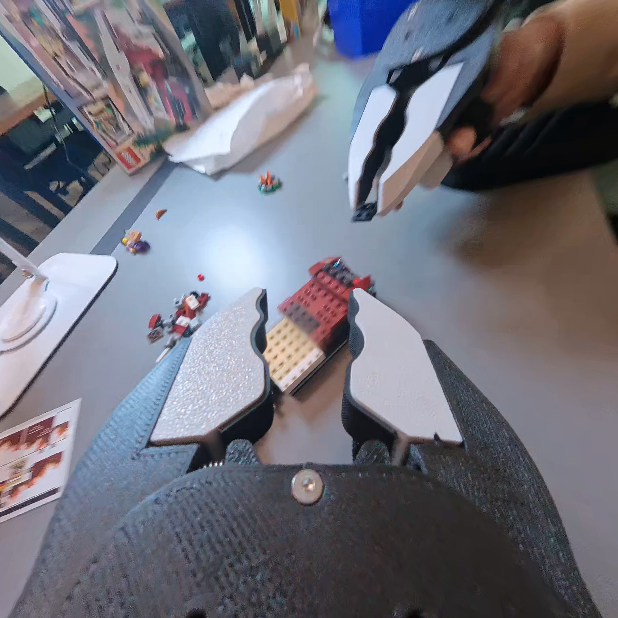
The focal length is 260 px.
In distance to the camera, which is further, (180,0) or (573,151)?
(180,0)

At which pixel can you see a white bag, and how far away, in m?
[247,123], 0.400 m

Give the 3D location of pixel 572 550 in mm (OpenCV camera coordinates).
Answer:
(123, 113, 121)

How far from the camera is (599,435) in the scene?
5.89 inches

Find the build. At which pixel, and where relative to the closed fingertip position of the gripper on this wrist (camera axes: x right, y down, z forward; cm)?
(317,311), offset (0.8, 1.1, 6.5)

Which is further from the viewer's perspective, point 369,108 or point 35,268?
point 35,268

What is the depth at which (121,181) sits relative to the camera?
1.650ft

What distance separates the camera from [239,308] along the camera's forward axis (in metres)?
0.108

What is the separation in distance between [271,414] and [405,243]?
0.228 meters

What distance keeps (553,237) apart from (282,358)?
0.249 meters

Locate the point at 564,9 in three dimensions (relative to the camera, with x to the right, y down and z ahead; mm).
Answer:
(183, -215, 186)

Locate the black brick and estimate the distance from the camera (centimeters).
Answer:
[362, 212], 19.1 centimeters

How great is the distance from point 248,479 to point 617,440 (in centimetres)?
21.3

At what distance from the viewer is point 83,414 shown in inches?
9.71

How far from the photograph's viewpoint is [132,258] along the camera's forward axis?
359mm

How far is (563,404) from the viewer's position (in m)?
0.161

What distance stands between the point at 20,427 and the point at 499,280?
0.466 meters

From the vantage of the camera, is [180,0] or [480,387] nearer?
[480,387]

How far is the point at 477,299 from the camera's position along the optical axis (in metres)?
0.209

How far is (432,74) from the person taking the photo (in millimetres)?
175
